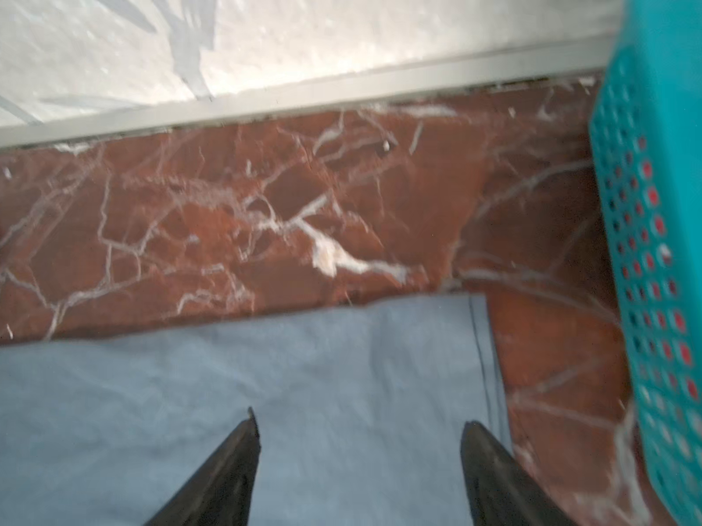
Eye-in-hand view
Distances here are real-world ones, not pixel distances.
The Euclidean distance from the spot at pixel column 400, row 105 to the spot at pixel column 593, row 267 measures 150 millimetres.
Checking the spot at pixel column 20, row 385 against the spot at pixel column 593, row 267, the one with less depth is the spot at pixel column 593, row 267.
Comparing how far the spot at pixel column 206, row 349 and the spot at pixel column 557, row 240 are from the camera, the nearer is the spot at pixel column 557, row 240.
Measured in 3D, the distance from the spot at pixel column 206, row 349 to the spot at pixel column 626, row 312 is 247 millimetres.
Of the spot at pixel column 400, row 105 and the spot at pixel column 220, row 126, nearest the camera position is the spot at pixel column 400, row 105.
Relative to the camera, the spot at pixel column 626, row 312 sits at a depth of 142 millimetres.
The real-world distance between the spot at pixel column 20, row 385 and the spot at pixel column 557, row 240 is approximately 401 millimetres.
